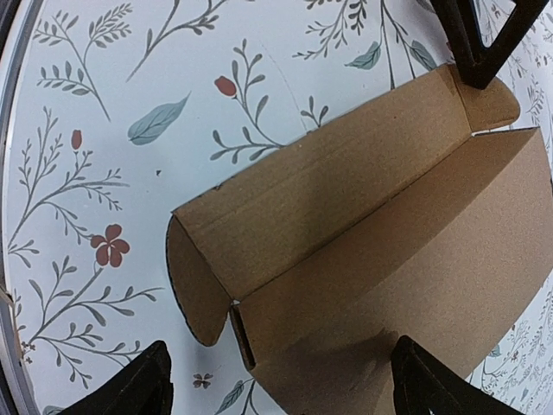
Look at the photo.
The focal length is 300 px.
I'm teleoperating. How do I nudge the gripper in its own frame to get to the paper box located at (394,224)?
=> Right 48 mm / up 31 mm / forward 40 mm.
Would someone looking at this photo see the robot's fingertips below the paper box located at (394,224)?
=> Yep.
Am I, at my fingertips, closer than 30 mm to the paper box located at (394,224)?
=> Nope.
